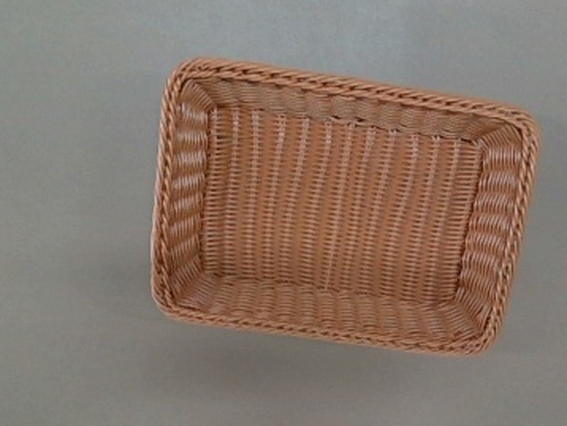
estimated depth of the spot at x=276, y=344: 26in
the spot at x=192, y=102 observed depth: 23in
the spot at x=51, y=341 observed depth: 26in
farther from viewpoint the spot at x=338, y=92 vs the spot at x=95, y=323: The spot at x=95, y=323
